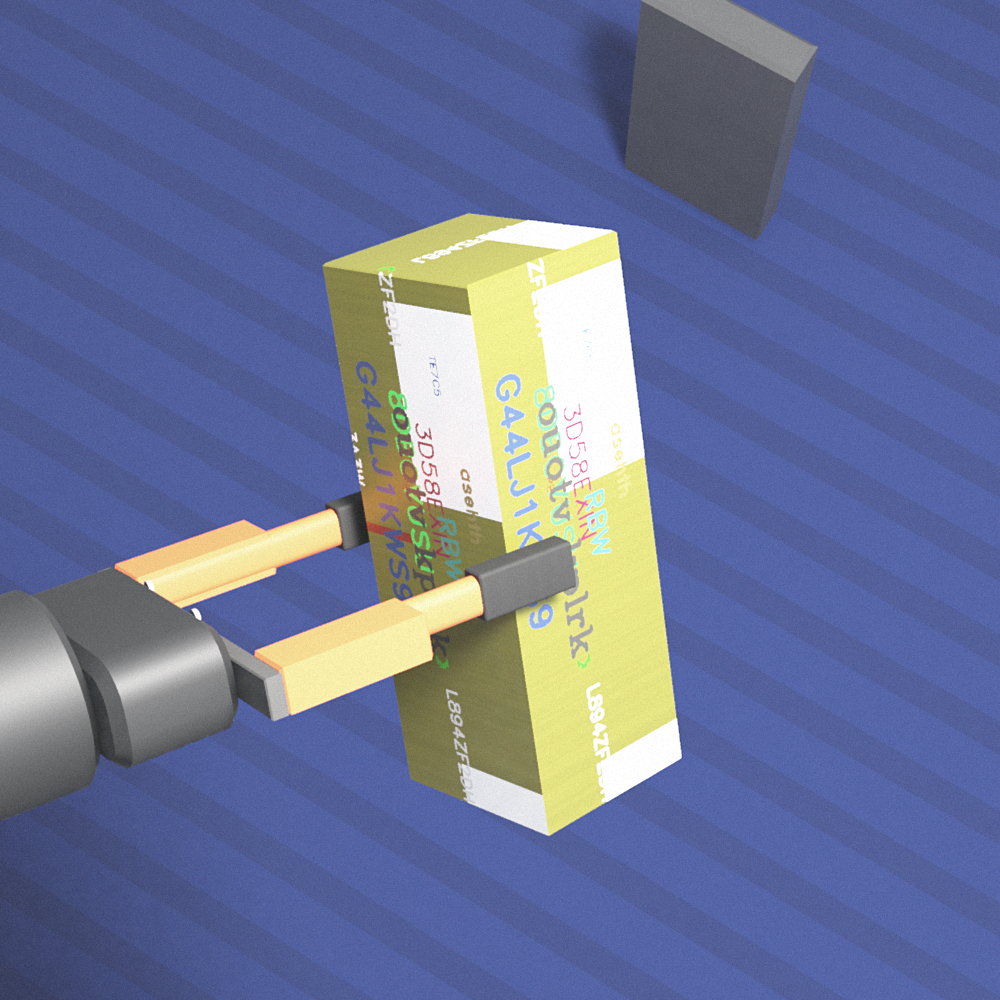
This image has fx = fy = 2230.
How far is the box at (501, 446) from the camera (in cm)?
75.1
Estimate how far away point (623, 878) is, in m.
1.634
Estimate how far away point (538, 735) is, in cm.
72.9
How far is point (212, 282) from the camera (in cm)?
178.4
